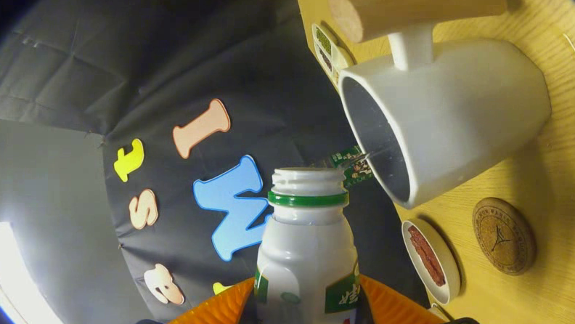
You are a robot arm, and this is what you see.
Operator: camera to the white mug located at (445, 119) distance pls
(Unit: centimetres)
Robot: 6.4 centimetres.
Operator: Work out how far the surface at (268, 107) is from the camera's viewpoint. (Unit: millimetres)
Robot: 891 millimetres.
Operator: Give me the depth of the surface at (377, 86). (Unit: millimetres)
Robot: 69 millimetres.
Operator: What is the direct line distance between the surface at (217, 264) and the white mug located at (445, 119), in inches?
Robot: 37.4 inches.
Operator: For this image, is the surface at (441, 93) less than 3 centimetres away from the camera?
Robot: No.
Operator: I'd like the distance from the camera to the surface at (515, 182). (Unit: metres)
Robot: 0.096 metres.
